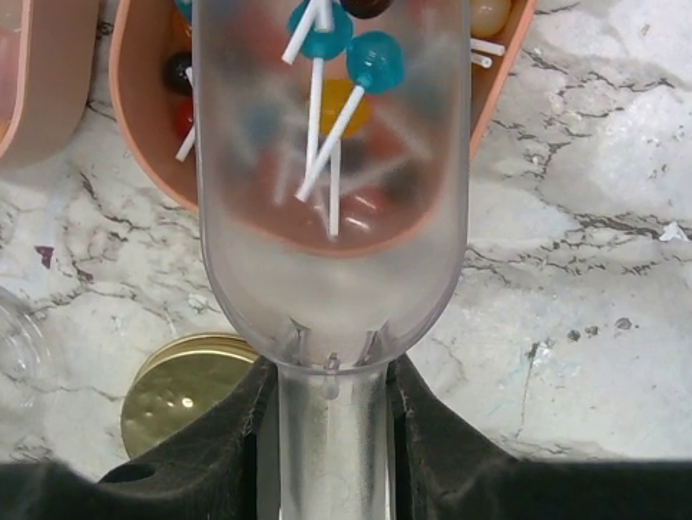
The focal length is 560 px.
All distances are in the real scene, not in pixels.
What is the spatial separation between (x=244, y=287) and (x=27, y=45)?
97 millimetres

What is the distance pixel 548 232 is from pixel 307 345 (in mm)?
118

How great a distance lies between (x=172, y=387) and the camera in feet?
0.733

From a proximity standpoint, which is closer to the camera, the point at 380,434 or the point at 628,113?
the point at 380,434

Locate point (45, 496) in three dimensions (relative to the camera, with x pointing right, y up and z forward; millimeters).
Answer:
(-20, -15, 36)

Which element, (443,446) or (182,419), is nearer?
(443,446)

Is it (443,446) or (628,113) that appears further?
(628,113)

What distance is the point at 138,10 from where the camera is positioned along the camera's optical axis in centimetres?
15.6

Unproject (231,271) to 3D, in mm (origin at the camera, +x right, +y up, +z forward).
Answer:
(-24, -3, 121)

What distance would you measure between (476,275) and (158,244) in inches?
4.78

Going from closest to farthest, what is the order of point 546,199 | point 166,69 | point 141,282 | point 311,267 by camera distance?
point 311,267 < point 166,69 < point 546,199 < point 141,282

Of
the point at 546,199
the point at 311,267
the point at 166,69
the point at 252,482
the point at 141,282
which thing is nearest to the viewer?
the point at 252,482

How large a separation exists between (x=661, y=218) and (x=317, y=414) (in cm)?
14.9

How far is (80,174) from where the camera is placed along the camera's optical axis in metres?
0.212

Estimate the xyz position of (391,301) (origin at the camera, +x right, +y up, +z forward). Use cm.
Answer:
(1.0, -0.9, 12.3)

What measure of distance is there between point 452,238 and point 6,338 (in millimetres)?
204

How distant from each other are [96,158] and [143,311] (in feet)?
0.200

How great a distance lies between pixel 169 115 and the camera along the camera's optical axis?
0.183m

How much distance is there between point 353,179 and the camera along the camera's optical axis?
127mm

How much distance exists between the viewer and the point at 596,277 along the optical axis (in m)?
0.205

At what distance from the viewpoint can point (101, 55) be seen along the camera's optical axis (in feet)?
0.653

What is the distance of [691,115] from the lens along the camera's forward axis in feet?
0.610

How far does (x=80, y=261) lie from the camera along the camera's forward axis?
223 millimetres
